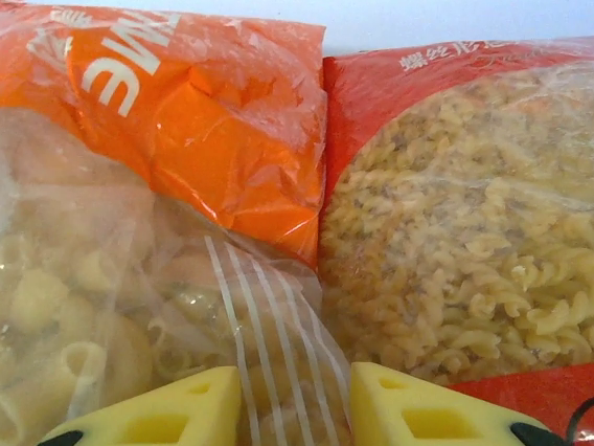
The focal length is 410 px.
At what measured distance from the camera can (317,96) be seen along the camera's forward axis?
0.566ft

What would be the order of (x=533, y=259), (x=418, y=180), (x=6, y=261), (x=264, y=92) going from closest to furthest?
(x=6, y=261) < (x=533, y=259) < (x=418, y=180) < (x=264, y=92)

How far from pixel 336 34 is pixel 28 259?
271 mm

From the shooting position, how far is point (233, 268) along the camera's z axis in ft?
0.357

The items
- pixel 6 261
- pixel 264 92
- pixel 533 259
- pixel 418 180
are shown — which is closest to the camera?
pixel 6 261

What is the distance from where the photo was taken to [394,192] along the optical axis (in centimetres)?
13.6

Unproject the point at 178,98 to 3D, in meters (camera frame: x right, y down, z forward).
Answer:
(-0.040, -0.042, 0.137)

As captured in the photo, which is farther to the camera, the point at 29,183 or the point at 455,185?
the point at 455,185

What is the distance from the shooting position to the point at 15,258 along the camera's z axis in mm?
88

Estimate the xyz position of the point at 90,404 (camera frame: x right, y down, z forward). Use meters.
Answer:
(-0.042, 0.037, 0.080)

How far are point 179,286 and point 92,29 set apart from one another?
9.7cm

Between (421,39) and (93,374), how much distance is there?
304 mm

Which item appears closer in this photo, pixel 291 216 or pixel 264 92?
pixel 291 216

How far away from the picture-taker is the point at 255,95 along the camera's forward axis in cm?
15.2

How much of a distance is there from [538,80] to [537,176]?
0.148 feet

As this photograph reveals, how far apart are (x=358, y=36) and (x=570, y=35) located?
151mm

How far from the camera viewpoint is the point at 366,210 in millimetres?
140

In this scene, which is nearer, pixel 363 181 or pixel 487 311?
pixel 487 311

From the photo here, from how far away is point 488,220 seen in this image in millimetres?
118

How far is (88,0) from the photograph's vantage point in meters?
0.288

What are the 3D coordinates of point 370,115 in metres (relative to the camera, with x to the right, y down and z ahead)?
(0.029, -0.042, 0.160)

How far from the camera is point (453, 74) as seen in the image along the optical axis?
0.513 feet

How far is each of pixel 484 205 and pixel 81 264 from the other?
0.362 ft
